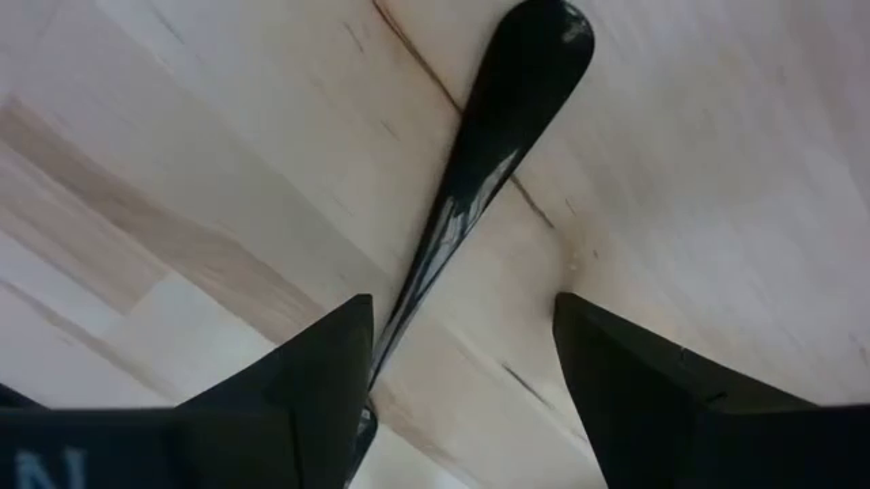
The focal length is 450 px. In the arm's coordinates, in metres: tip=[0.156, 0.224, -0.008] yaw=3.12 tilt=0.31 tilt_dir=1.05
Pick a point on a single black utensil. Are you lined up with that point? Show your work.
Single black utensil: pixel (491, 129)
Spot straight below the gripper: (475, 315)
Error right in the image ~ 0.000 m
Error up in the image ~ 0.048 m
Image right, in the arm's axes = (cos(yaw), sin(yaw)) = (cos(3.12), sin(3.12)) = (-1.000, 0.022)
Image up, in the arm's axes = (-sin(yaw), cos(yaw)) = (-0.022, -1.000)
Move = error right * image right + error up * image up = 0.000 * (-1.000, 0.022) + 0.048 * (-0.022, -1.000) = (-0.001, -0.048) m
Goal = tip + move = (0.156, 0.224) + (-0.001, -0.048) = (0.155, 0.176) m
Distance to move = sqrt((-0.001)**2 + (-0.048)**2) = 0.048 m
Lined up (within 0.02 m)? 0.048 >= 0.02, so no
